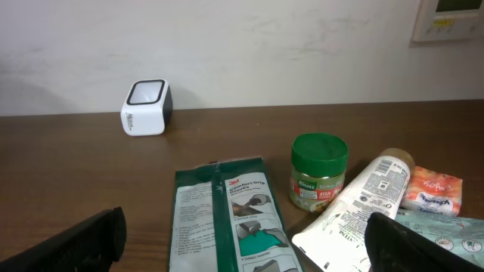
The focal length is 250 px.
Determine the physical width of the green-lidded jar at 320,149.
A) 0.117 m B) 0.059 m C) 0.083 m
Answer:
B)
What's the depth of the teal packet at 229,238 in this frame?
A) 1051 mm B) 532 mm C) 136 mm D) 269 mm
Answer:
D)
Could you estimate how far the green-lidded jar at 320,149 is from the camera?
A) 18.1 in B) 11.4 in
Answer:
B)
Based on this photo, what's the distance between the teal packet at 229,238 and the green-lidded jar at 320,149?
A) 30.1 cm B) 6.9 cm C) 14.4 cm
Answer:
C)
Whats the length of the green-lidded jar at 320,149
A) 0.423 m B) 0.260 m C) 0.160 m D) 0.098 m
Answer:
D)
